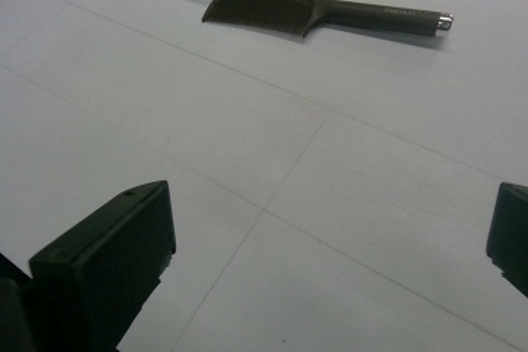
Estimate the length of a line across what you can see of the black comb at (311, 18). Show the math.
True size ≈ 21.9 cm
Endpoints: (203, 18), (452, 18)
Size in the image = 452 − 203 = 249 px
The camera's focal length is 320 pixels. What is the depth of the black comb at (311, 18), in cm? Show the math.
Distance from the camera = focal length × true size / size in the image = 320 × 21.9 / 249 = 28.1 cm
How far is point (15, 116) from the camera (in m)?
0.260
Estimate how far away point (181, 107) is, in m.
0.252
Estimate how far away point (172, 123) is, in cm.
24.6
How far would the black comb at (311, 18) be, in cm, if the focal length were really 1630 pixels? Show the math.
Distance from the camera = focal length × true size / size in the image = 1630 × 21.9 / 249 = 143.4 cm
